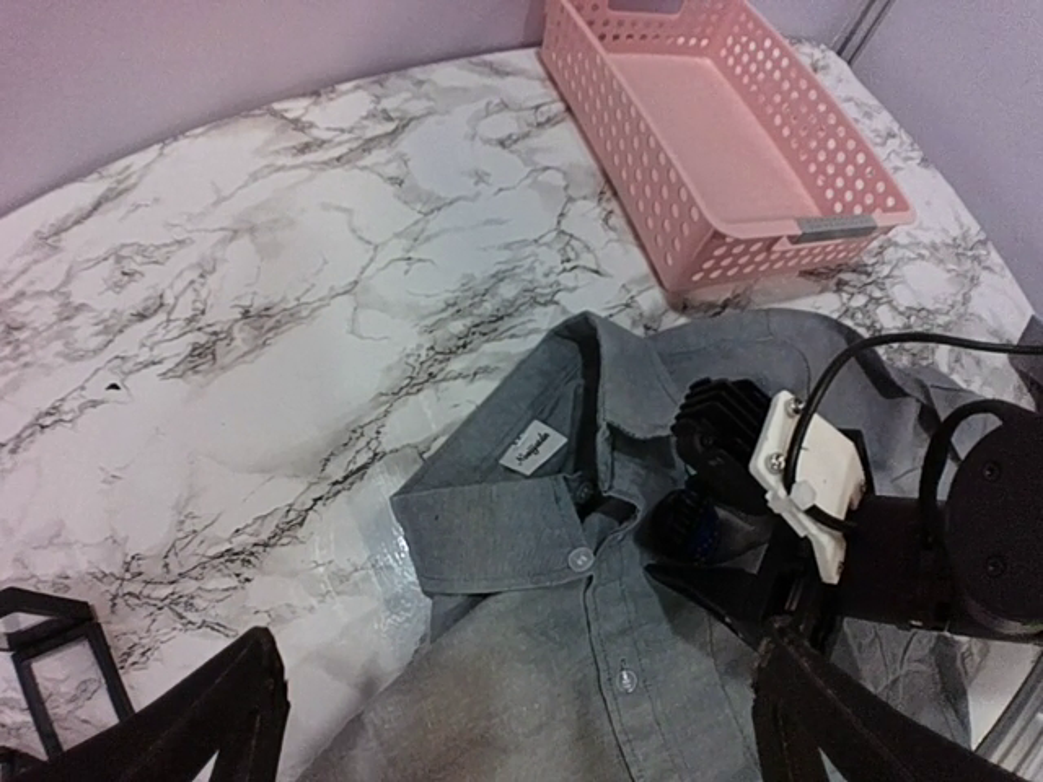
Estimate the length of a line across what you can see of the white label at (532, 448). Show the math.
Real span ≈ 3.0 cm
Edges: (511, 469), (552, 429)
Apparent span = sqrt((552 - 511)^2 + (469 - 429)^2) = 57 px
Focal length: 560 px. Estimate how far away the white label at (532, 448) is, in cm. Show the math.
Depth = focal length * real span / apparent span = 560 * 3.0 / 57 = 29.5 cm
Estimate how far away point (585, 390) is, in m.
0.288
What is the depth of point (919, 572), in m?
0.167
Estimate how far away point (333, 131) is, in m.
0.377
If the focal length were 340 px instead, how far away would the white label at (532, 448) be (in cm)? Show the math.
Depth = focal length * real span / apparent span = 340 * 3.0 / 57 = 17.9 cm
